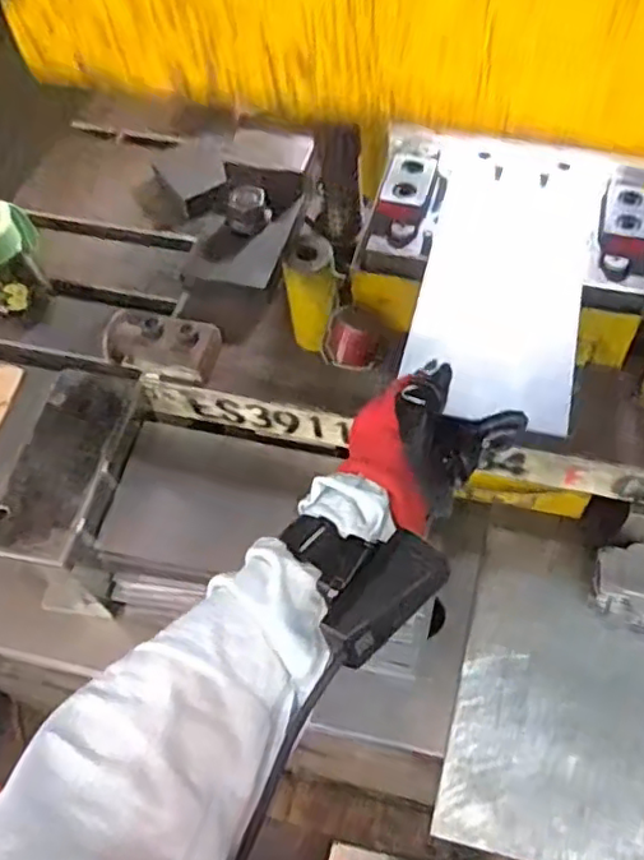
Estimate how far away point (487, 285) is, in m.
0.55
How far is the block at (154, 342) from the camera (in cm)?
59.1
